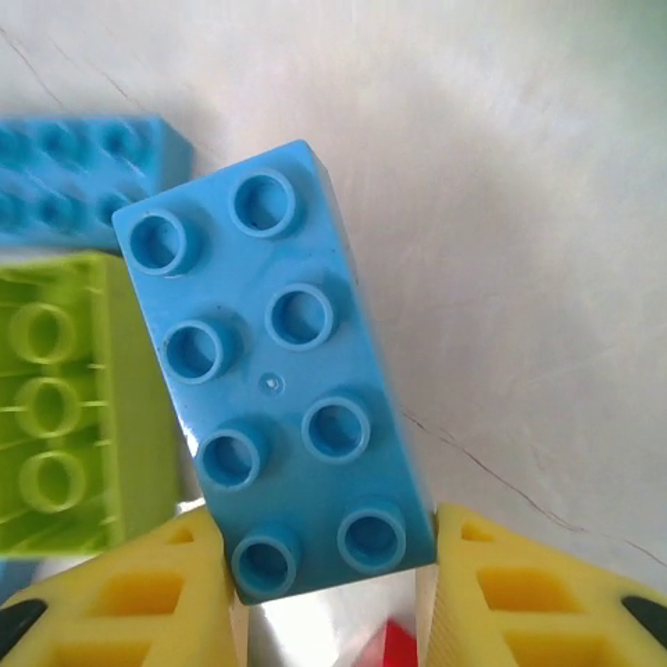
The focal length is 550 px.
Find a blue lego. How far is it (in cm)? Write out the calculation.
Position in the image: (252, 306)
Edge pixels: (211, 174), (347, 582)
Size in pixels = √((347 − 211)² + (582 − 174)²) = 430 px
Actual size ≈ 6.2 cm
Distance = focal length × actual size ÷ size in pixels = 550 × 6.2 ÷ 430 = 7.9 cm
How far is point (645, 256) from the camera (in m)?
0.127
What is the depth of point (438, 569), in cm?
7.0
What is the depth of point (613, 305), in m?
0.128
